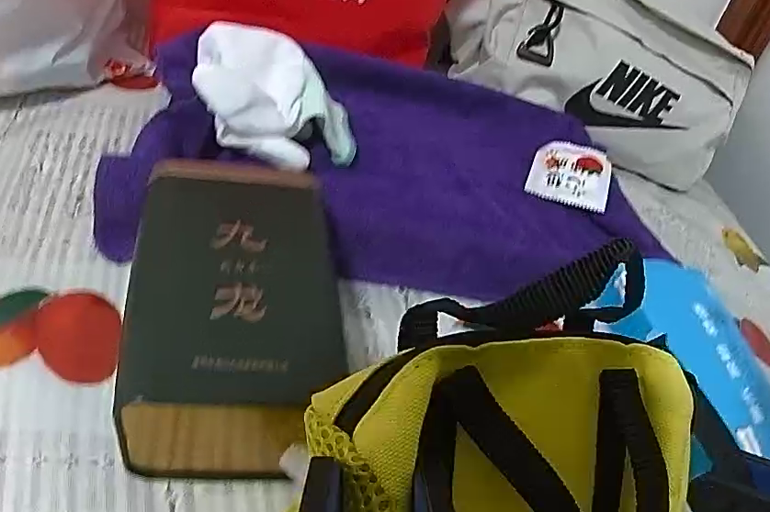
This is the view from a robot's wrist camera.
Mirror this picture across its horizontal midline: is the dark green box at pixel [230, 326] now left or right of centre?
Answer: left
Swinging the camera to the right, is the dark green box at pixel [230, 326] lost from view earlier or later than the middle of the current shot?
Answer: earlier
